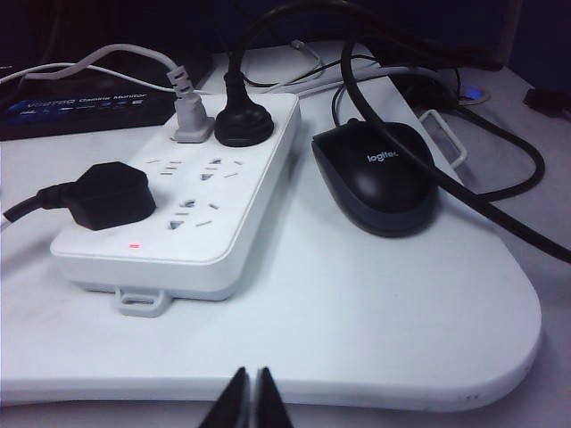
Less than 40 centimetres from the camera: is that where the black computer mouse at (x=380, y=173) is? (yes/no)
Yes
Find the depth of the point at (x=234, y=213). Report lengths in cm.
Roughly 19.9 centimetres
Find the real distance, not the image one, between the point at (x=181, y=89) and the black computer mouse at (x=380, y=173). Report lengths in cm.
Roughly 13.1 centimetres
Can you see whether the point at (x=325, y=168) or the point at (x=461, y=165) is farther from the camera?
The point at (x=461, y=165)
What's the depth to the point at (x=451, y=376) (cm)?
Roughly 15.5 centimetres
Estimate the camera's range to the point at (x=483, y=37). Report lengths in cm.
Roughly 54.6 centimetres
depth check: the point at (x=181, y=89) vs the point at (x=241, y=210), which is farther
The point at (x=181, y=89)
